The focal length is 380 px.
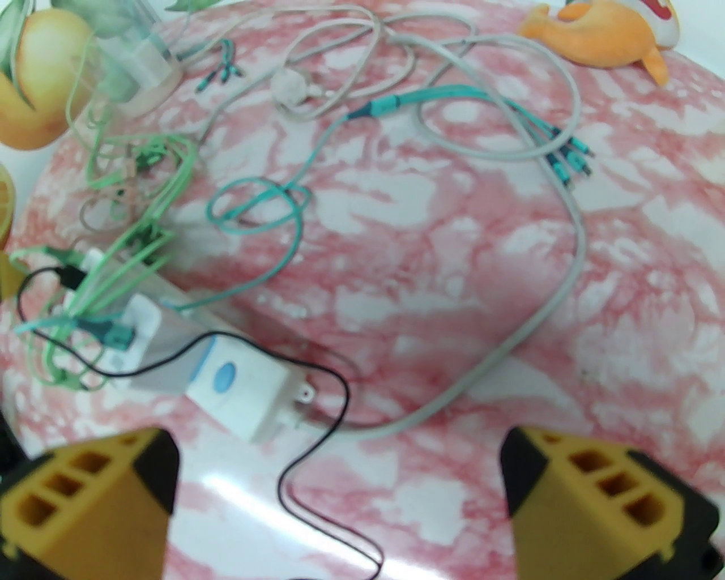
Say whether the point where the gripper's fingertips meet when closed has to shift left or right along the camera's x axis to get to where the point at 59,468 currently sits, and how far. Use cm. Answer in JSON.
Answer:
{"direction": "left", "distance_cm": 6.5}

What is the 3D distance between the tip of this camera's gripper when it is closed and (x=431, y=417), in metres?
0.120

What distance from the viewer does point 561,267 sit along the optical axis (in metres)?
0.203

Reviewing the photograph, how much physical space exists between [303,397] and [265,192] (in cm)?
15.7

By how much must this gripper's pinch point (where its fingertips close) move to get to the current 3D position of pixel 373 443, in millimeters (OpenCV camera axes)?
(17, 47, 109)

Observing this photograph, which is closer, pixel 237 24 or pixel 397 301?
pixel 397 301

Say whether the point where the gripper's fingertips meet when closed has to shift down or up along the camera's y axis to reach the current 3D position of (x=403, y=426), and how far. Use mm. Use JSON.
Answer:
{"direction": "down", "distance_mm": 36}

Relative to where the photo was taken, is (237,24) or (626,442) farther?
(237,24)

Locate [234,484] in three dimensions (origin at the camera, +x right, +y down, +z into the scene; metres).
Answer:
(-0.068, 0.136, 0.209)

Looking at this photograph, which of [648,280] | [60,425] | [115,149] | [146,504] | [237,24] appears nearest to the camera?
[146,504]

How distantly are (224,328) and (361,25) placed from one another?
1.119 ft

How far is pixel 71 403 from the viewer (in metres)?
0.270

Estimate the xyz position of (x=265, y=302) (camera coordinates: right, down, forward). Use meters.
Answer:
(-0.050, 0.018, 0.250)

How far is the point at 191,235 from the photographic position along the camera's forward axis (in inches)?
11.49

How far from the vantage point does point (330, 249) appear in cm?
25.1

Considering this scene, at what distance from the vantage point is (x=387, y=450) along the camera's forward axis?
0.195 meters

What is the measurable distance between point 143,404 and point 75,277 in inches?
4.75

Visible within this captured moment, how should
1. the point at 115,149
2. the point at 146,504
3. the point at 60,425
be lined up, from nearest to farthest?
1. the point at 146,504
2. the point at 60,425
3. the point at 115,149

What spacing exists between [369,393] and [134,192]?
0.915 feet

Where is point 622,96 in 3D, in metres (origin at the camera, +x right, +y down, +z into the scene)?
(0.254, -0.161, 0.230)

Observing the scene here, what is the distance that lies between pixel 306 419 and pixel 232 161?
22.2 cm

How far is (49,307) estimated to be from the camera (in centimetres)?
32.4

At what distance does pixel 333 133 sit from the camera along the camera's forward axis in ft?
0.949

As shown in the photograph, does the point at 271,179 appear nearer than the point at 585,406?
No

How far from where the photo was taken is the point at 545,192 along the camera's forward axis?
0.730 feet

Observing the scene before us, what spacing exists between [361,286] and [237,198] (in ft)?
0.427

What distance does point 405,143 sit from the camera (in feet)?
0.875
